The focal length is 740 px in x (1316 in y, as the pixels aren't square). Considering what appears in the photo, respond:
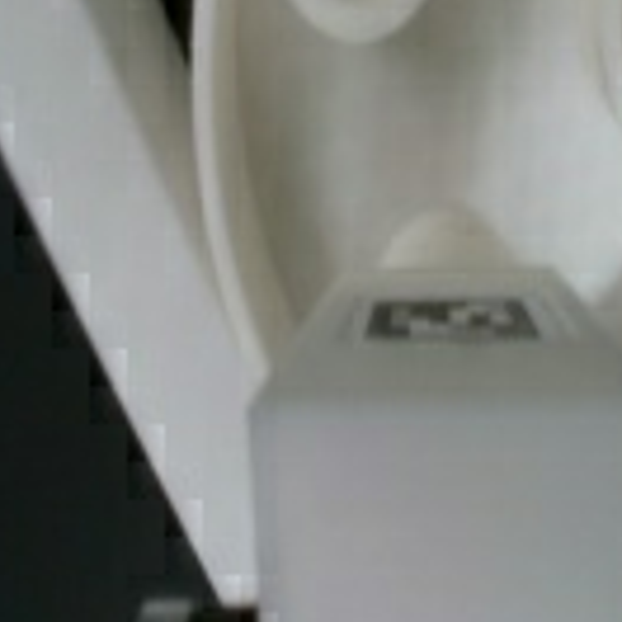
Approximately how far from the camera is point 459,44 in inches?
5.52

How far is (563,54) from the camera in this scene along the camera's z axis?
138 millimetres

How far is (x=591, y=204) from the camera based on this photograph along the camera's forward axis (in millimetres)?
143

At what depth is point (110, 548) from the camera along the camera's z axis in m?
0.178

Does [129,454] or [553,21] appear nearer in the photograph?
[553,21]

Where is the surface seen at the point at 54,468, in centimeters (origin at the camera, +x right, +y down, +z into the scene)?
(-5.7, 2.0, 17.5)

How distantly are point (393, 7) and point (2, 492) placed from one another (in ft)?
0.367

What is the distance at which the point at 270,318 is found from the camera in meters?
0.140

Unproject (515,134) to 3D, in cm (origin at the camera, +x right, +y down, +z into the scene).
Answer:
(4.0, -2.0, 14.2)

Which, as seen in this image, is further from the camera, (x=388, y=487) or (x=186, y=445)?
(x=186, y=445)

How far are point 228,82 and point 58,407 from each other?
64 millimetres

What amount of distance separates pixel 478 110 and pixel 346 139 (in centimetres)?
2.6

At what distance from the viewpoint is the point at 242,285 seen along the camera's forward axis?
0.132 metres

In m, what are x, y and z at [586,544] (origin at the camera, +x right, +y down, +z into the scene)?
(0.026, 0.012, 0.068)

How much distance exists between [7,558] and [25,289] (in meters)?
0.038

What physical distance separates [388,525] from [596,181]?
9.2cm

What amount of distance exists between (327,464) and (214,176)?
0.064m

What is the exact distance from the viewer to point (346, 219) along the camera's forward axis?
14.9cm

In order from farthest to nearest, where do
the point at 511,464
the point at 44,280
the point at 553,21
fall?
the point at 44,280, the point at 553,21, the point at 511,464

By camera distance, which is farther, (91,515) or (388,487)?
(91,515)

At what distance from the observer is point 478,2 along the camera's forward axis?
13.8 cm

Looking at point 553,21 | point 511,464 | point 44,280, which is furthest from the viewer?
point 44,280

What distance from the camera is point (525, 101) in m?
0.141
